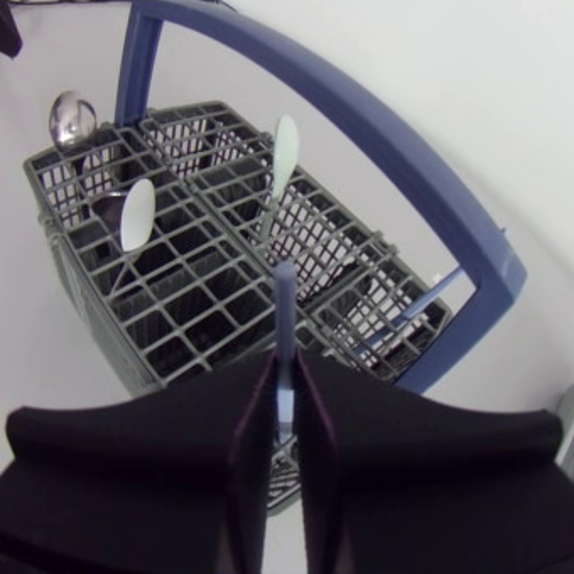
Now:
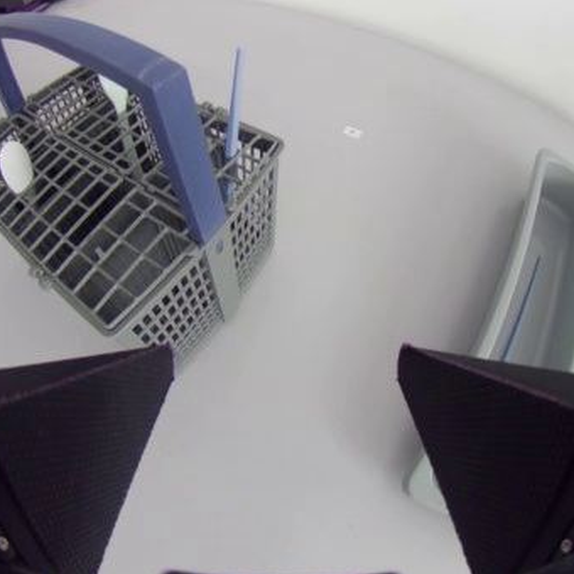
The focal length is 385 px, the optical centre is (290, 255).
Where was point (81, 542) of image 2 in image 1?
on the gripper
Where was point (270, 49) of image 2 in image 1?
hidden
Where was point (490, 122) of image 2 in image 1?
[552, 306]
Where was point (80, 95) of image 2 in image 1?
[219, 137]
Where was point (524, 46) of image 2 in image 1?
out of view
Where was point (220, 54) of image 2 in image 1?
[331, 141]
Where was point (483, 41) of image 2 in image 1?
[567, 222]
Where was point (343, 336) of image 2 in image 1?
hidden
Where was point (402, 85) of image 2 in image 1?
hidden
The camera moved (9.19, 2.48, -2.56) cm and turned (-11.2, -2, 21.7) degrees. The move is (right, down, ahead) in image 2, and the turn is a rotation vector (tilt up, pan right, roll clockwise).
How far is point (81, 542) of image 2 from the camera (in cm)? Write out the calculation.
Same point in image 1: it moves with the camera, so can't triangulate
Estimated depth ≈ 5.0 cm
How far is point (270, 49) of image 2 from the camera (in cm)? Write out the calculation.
Same point in image 1: hidden, so can't triangulate
Estimated depth ≈ 49.4 cm
